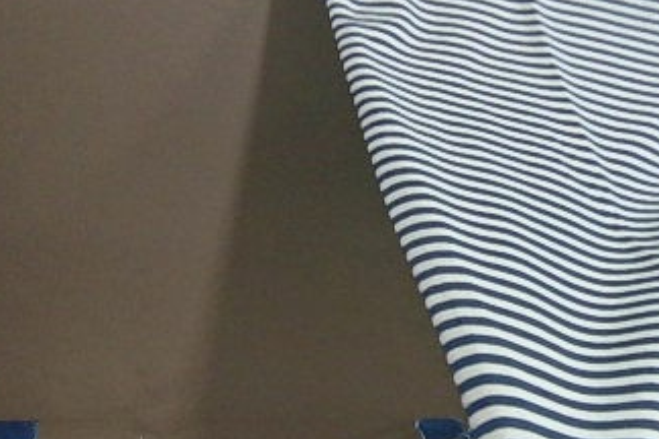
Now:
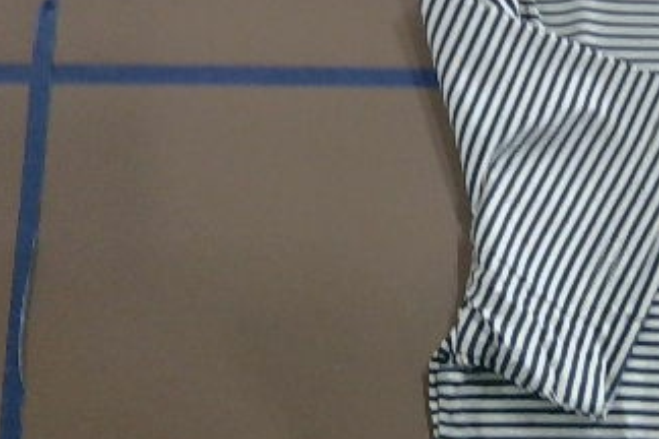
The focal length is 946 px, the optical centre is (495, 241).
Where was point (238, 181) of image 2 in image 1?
out of view
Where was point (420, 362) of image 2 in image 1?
out of view
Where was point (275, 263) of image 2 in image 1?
out of view
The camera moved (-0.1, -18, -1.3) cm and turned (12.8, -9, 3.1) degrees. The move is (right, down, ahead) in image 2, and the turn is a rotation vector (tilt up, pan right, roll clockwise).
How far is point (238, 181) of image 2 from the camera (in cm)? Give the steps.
Match in image 1: out of view, so can't triangulate
Depth by eye ~ 44.2 cm
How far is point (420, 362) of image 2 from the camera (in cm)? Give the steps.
Match in image 1: out of view, so can't triangulate
Depth by eye ~ 42.5 cm
